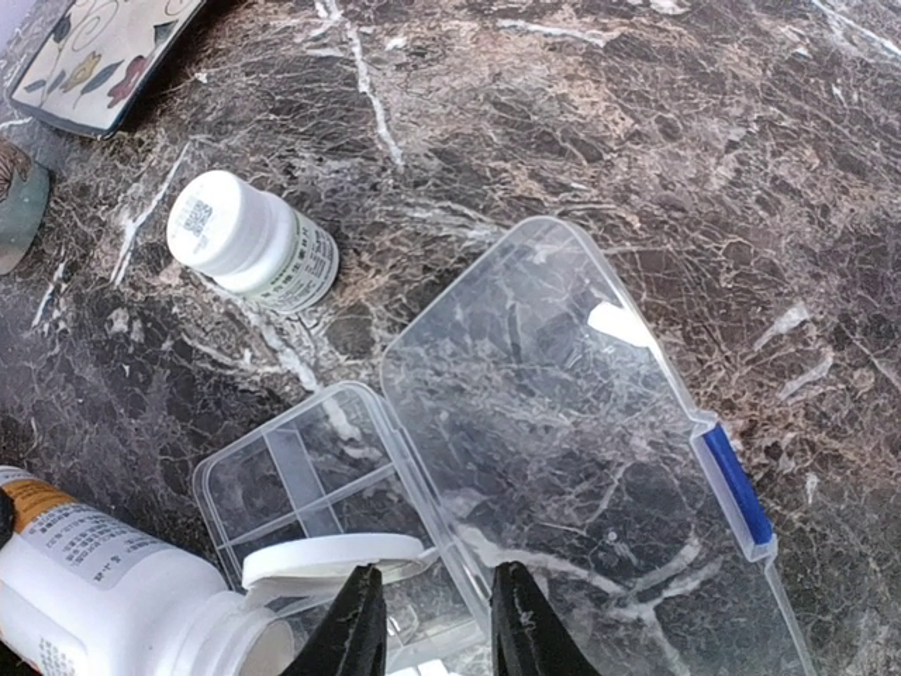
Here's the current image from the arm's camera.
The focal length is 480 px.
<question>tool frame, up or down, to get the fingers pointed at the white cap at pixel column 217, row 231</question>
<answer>up</answer>
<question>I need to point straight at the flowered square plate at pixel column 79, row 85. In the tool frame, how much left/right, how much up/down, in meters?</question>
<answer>left 0.219 / up 0.136</answer>
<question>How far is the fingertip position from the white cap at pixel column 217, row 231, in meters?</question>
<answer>0.094</answer>
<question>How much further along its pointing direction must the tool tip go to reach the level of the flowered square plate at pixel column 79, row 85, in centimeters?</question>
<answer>19.2</answer>
